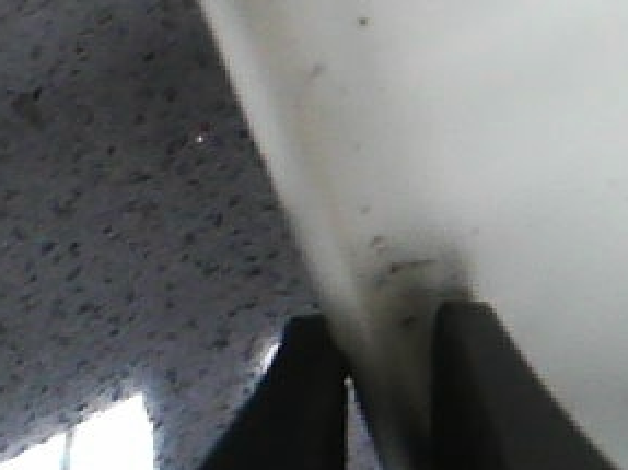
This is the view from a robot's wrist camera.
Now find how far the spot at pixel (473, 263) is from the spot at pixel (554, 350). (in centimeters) 1.6 centimeters
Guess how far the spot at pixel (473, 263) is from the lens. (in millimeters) 123 millimeters
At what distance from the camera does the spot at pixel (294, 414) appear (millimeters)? 95 millimeters
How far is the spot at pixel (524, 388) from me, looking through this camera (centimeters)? 9.8 centimeters
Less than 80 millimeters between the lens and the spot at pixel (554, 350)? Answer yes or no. no
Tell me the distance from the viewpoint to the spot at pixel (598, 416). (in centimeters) 13.5 centimeters
